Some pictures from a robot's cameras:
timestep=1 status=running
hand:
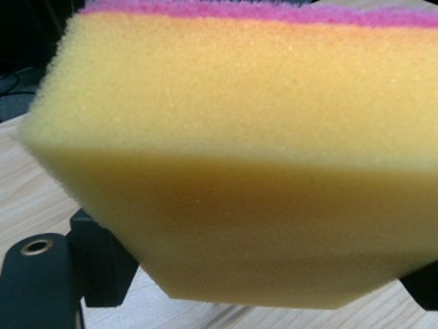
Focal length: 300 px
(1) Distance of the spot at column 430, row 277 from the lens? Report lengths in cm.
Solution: 7.4
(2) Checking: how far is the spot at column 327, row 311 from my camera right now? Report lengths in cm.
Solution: 21.1
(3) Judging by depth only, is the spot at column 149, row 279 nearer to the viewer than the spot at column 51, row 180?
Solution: yes
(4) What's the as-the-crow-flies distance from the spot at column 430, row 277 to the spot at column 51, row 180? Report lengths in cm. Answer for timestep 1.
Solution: 32.0
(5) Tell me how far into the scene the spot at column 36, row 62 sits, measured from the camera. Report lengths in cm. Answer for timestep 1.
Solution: 142.8
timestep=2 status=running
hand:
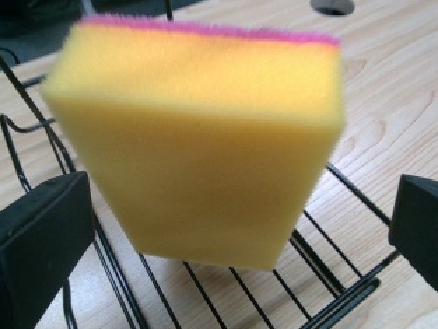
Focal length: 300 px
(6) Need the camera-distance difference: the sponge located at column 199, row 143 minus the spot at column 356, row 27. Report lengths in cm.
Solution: -25.6
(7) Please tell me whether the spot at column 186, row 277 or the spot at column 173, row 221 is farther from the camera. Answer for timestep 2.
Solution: spot at column 186, row 277
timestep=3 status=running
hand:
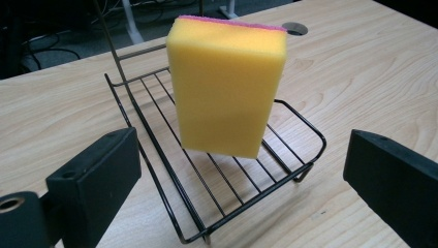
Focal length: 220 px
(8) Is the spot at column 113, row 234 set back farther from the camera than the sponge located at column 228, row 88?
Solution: yes
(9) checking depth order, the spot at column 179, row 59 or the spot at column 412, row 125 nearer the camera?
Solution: spot at column 179, row 59
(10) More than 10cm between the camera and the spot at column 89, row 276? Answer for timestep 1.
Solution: no
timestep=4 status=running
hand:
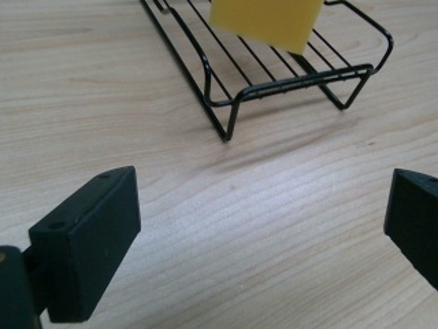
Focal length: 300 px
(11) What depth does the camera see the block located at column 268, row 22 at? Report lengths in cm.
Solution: 19.2
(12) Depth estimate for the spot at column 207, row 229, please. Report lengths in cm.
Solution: 15.8
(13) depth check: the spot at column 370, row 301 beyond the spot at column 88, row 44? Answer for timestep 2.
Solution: yes
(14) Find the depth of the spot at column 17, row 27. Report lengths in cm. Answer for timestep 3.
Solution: 134.1
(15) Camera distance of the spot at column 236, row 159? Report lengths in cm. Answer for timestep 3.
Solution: 24.1
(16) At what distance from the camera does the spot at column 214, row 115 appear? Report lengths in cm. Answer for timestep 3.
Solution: 16.4
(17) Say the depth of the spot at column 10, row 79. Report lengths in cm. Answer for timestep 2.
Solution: 17.3
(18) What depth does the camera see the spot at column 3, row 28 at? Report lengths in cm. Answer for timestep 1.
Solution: 134.8
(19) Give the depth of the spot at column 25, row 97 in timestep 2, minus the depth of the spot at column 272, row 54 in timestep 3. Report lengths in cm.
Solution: 5.9
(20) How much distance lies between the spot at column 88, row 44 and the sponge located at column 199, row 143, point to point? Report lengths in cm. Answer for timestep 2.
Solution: 3.7
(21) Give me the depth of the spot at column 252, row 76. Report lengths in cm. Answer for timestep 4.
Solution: 24.3
